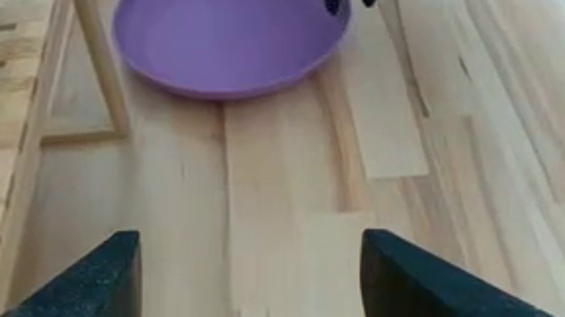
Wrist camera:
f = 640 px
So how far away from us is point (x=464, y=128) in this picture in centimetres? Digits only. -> 46.9
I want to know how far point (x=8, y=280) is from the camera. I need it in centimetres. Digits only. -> 21.5
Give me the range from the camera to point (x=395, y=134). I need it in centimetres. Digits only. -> 46.6
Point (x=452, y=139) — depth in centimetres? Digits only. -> 46.2
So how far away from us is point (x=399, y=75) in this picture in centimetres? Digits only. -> 50.7
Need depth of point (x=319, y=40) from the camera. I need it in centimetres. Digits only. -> 51.6
